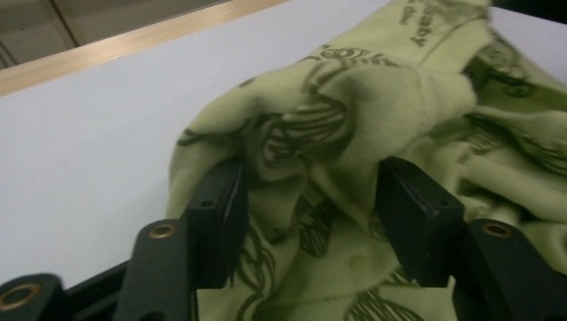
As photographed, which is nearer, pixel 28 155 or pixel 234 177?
pixel 234 177

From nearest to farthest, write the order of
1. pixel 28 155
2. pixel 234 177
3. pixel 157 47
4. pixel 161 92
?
pixel 234 177, pixel 28 155, pixel 161 92, pixel 157 47

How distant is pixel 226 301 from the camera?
85 mm

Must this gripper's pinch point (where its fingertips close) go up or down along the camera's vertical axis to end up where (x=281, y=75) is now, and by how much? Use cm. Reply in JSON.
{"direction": "up", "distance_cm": 3.1}

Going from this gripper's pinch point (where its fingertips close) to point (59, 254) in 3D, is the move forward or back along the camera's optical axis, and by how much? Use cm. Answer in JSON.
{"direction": "forward", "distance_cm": 3.2}

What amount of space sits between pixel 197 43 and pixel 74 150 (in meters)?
0.161

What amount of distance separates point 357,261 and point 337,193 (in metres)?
0.028

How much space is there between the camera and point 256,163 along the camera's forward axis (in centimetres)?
9.4

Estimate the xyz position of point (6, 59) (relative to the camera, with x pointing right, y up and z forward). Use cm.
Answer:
(-96.5, 34.8, 100.2)

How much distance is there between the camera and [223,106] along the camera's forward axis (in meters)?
0.082

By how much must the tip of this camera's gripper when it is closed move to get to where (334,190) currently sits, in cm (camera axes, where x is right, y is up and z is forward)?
(1.1, -0.5, 0.7)

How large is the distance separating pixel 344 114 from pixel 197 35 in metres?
0.278

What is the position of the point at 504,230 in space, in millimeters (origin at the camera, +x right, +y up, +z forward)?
(50, -16, 66)

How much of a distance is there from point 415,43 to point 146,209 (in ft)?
0.508

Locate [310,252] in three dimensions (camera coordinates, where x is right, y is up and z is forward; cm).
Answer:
(1.1, -3.9, 12.2)

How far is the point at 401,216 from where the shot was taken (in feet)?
0.271

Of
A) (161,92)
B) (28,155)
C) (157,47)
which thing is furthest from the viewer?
(157,47)

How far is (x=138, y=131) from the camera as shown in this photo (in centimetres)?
20.7

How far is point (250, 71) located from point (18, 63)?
1227mm

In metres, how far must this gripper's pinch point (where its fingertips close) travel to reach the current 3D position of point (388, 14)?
0.075

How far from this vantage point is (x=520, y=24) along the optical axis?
0.324m

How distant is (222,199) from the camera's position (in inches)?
2.92

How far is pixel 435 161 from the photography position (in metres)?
0.120

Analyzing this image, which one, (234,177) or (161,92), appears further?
(161,92)

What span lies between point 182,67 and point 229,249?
23.3 centimetres

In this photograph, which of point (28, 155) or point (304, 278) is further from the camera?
point (28, 155)

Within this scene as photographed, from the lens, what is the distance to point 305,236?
125mm
